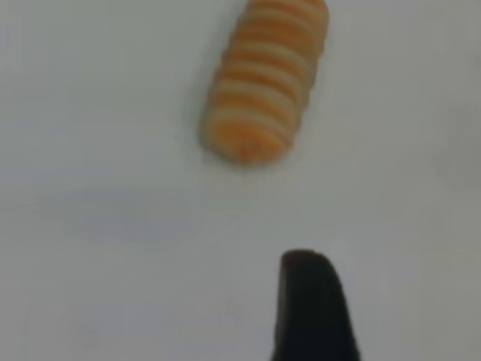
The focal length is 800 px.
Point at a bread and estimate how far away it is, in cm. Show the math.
Location: (266, 74)
Opposite edges: (222, 58), (312, 88)
Apparent size = √((312 − 222)² + (88 − 58)²) = 95 px
True size ≈ 6.3 cm
Depth = focal length × true size ÷ apparent size = 800 × 6.3 ÷ 95 = 53.1 cm
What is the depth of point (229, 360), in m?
0.462
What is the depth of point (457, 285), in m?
0.501
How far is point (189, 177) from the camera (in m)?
0.526
